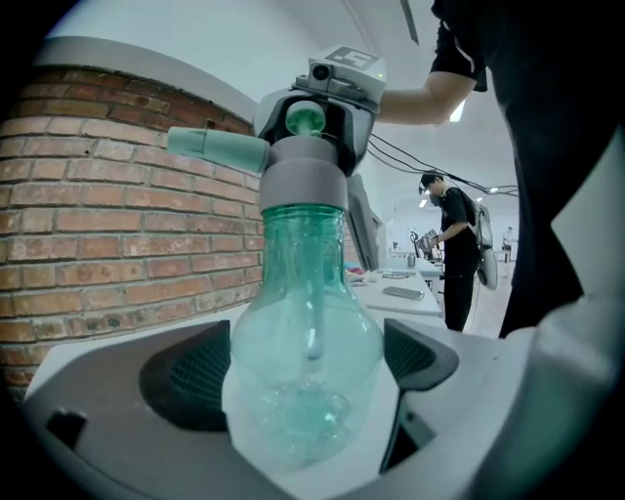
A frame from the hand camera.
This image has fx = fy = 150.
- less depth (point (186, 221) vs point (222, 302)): point (186, 221)
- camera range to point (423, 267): 1192 mm
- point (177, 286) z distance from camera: 302 mm
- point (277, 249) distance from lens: 72 mm
